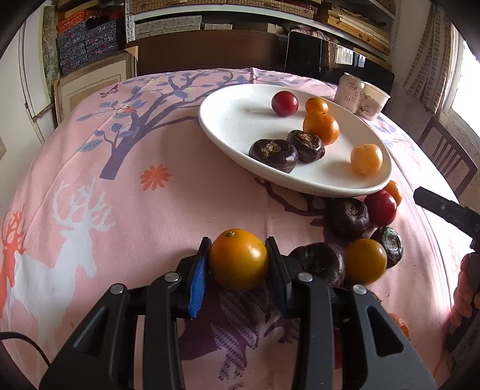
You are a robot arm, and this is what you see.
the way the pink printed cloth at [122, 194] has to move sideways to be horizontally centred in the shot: right.
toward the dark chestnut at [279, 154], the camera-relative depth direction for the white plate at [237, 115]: closer
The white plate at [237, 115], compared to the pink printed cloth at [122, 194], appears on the right side in the image.
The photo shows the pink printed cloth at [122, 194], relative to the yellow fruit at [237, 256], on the left.
